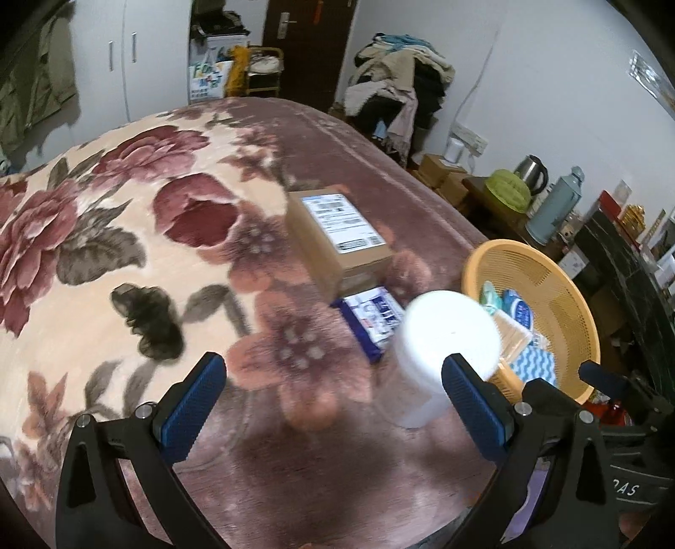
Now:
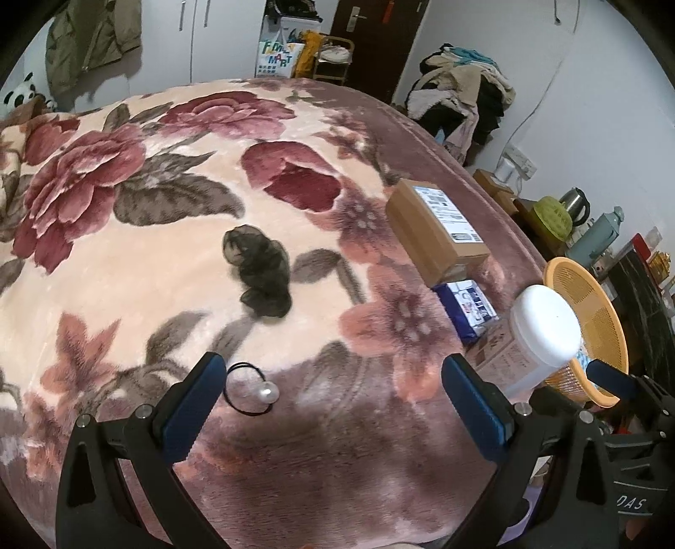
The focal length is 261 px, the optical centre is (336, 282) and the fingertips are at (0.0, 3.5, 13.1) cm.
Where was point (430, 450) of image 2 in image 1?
[328, 479]
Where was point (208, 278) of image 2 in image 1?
[121, 329]
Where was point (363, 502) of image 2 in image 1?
[266, 527]
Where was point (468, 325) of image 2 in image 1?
[371, 341]
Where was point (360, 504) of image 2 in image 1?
[264, 527]
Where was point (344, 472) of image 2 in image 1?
[243, 498]
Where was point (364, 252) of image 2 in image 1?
[254, 279]
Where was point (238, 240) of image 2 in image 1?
[123, 297]
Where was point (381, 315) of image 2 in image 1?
[266, 345]
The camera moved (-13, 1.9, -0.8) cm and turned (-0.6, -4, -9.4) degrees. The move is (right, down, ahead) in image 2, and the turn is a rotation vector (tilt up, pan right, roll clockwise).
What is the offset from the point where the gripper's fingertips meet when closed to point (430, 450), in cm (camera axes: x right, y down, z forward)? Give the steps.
Match in image 1: (328, 479)
Lens distortion: too large to triangulate
Depth ≈ 23.2 cm
Right of the camera ≈ 10.5 cm
Down from the camera ≈ 18.7 cm
From the fingertips = (right, down, depth) - fingertips = (10.5, 18.7, 23.2) - (0.0, 3.5, 13.1) = (10.5, 15.2, 10.1) cm
Between the fingers? no
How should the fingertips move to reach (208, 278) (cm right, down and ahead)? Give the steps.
Match in image 1: (121, 329)
Lens distortion: too large to triangulate
Depth ≈ 29.6 cm
Right of the camera ≈ -15.9 cm
Down from the camera ≈ -0.4 cm
From the fingertips = (right, down, depth) - fingertips = (-15.9, -0.4, 29.6) - (0.0, 3.5, 13.1) = (-15.9, -3.9, 16.5) cm
Between the fingers? no
